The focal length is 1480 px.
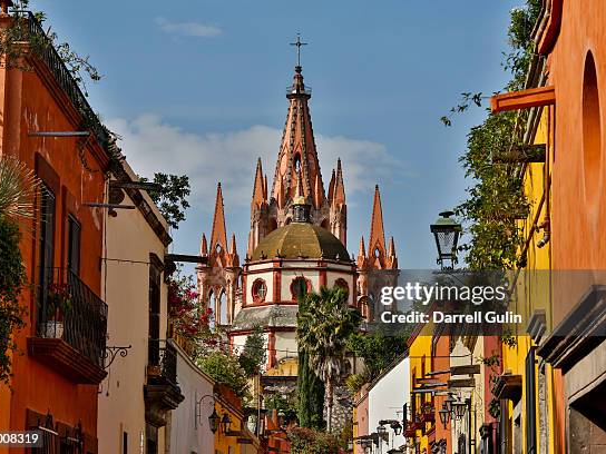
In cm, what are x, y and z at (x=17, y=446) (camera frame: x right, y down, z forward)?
(-248, 191, 1283)

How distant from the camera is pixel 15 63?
1279cm

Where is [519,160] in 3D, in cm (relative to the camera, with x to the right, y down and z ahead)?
(188, -58, 1284)

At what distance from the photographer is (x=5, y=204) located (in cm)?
1147

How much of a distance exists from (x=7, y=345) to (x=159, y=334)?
38.3 ft

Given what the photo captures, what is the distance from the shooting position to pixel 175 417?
25786 millimetres

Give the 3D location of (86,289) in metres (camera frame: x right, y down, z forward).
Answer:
(-2.29, 0.66, 15.58)

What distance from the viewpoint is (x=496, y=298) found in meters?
12.5

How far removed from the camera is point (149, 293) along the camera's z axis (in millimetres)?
22427

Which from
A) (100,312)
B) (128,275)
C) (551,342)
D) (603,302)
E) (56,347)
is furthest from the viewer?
(128,275)

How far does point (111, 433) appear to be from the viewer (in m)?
18.8

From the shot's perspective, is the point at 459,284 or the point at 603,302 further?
the point at 459,284

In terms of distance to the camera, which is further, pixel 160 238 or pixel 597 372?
pixel 160 238

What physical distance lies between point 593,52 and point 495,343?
12.8 metres

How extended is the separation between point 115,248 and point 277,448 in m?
43.7

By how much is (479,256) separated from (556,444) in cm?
334

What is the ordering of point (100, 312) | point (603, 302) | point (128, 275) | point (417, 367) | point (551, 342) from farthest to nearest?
1. point (417, 367)
2. point (128, 275)
3. point (100, 312)
4. point (551, 342)
5. point (603, 302)

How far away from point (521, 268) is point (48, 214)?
5048 millimetres

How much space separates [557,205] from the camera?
11480mm

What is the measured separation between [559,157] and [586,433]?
226cm

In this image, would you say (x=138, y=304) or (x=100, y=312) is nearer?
(x=100, y=312)

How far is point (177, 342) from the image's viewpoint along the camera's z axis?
2763cm

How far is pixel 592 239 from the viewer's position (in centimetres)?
934
